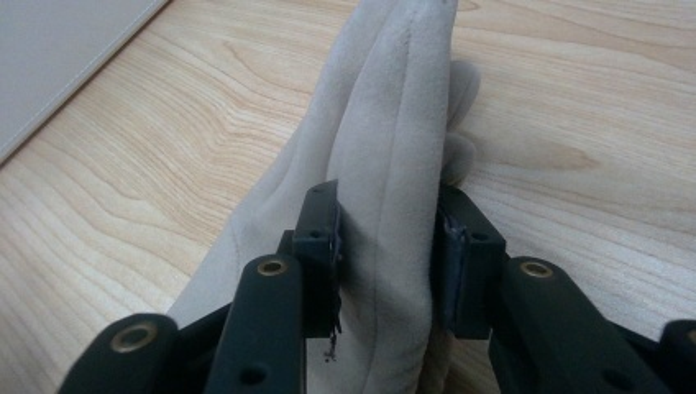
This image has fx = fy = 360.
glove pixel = 386,123
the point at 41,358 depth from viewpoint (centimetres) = 13.9
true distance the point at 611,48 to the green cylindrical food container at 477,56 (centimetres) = no green cylindrical food container in view
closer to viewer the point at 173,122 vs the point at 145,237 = point at 145,237
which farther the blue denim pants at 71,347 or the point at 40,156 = not in the image
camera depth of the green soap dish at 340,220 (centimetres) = no green soap dish in view
